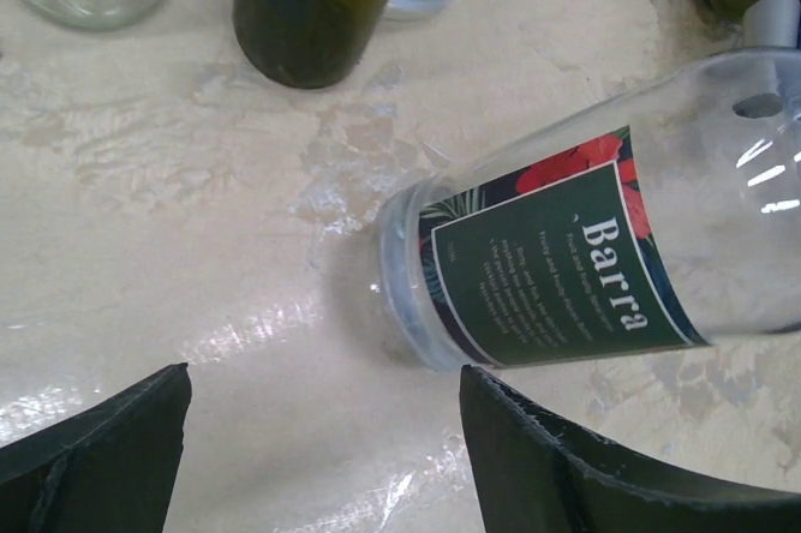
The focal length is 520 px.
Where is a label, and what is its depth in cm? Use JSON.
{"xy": [547, 279], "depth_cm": 16.5}
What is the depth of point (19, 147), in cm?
23.3
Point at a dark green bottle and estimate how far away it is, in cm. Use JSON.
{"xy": [303, 36], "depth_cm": 23.9}
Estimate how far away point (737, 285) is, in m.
0.144
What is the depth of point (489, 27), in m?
0.328
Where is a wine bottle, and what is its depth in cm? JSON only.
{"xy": [698, 165], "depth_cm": 14.1}
